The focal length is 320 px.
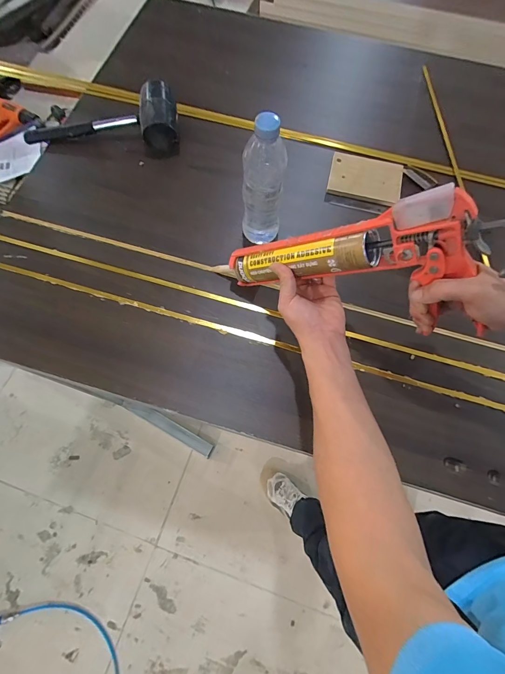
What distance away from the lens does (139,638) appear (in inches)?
41.93

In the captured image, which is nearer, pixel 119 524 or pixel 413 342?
pixel 413 342

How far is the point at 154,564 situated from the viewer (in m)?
1.137

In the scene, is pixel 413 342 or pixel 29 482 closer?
pixel 413 342

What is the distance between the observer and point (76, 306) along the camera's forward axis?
53.7 cm

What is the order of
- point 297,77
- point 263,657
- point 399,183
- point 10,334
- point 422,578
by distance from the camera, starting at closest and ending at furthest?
point 422,578
point 10,334
point 399,183
point 297,77
point 263,657

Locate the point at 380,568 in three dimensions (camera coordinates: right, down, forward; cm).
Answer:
(9.4, 17.0, 23.8)

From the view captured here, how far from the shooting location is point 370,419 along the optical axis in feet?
1.146

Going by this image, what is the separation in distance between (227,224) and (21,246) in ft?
1.193

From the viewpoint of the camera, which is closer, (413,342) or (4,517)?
(413,342)

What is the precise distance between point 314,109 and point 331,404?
0.655 m

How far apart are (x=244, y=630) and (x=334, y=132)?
4.867 feet

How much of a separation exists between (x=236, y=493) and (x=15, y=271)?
3.383ft

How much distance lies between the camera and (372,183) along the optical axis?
2.075ft

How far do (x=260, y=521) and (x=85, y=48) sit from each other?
2.244 metres

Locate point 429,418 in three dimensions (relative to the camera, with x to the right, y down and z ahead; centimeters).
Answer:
(26.7, 12.3, 48.9)

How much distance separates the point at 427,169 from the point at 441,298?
440mm

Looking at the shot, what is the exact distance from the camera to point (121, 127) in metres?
0.643

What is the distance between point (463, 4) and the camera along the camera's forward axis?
1.363 m

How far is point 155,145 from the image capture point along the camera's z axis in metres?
0.633

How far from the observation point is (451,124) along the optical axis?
0.714 metres

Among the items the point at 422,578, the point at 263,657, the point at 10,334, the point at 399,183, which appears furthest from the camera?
the point at 263,657

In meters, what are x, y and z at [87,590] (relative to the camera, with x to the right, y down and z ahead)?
(-0.563, 0.867, 1.108)
